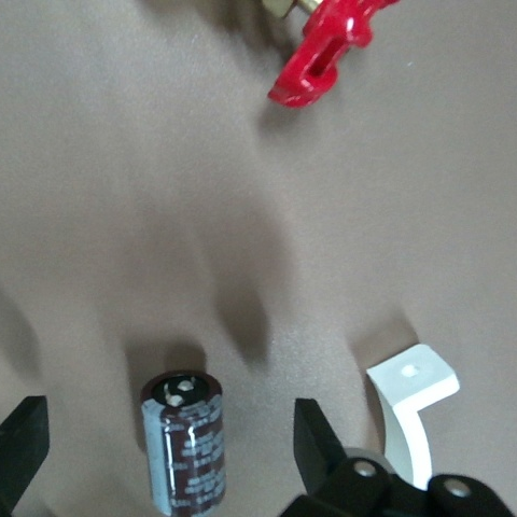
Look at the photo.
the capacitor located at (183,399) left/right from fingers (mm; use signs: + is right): +6
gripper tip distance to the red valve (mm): 143
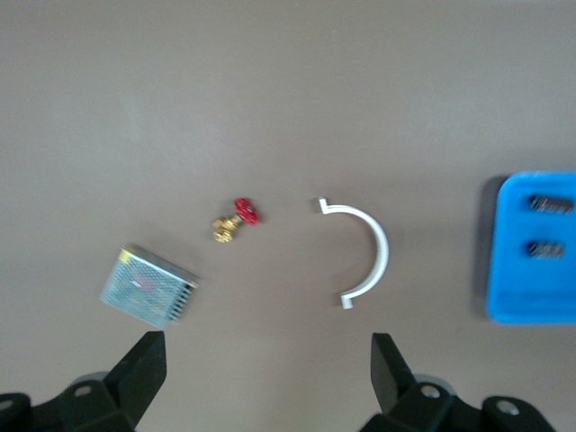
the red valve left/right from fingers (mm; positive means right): -61
